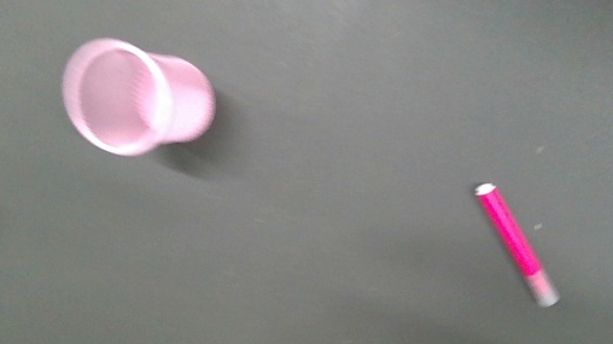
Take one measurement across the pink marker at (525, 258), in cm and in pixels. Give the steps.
True span ≈ 13.4 cm
Endpoints: (483, 184), (551, 304)
Apparent span = √((551 - 483)² + (304 - 184)²) = 138 px
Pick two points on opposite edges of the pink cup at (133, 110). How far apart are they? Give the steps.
True span ≈ 8.6 cm
Endpoints: (121, 154), (150, 54)
Apparent span = √((150 - 121)² + (154 - 54)²) = 104 px
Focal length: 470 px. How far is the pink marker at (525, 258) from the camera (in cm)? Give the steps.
Distance = focal length × true span / apparent span = 470 × 13.4 / 138 = 45.6 cm
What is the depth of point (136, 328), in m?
0.54
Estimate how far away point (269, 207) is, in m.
0.47
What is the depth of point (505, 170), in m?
0.43
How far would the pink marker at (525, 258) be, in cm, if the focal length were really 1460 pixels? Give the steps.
Distance = focal length × true span / apparent span = 1460 × 13.4 / 138 = 141.8 cm
